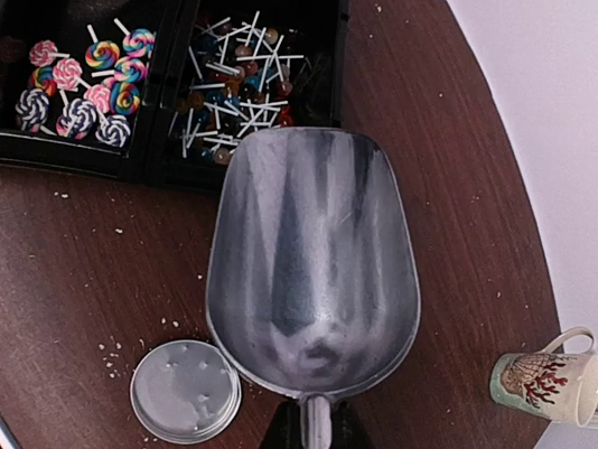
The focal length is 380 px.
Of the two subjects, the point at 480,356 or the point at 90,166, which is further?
the point at 480,356

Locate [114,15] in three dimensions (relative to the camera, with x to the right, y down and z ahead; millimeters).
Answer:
(-149, -166, 247)

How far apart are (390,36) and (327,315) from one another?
0.429 meters

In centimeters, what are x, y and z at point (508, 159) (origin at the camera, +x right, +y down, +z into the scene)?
(32.4, -9.9, 51.9)

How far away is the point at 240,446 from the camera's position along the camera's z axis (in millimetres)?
286

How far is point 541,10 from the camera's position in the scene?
0.405 metres

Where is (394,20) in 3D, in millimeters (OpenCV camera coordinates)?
(124, -266, 436)

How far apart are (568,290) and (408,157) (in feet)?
1.369

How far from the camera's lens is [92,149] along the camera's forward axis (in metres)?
0.207

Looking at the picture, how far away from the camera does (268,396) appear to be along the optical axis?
30.4 centimetres

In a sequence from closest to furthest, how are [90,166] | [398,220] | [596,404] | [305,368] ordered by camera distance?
[305,368] → [398,220] → [90,166] → [596,404]

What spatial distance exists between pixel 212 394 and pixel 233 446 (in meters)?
0.053

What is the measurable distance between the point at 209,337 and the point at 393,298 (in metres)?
0.219

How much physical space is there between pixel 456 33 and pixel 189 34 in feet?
1.525

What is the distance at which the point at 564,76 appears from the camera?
16.61 inches

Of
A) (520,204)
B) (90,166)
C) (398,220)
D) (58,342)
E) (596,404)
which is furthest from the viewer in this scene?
(520,204)

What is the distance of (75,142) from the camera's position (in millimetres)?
203

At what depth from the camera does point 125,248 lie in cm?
26.6

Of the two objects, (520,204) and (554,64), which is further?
(520,204)

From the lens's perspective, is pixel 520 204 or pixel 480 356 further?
pixel 520 204

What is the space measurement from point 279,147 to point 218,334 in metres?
0.064

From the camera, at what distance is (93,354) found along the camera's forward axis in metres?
0.244

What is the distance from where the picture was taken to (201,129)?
273mm
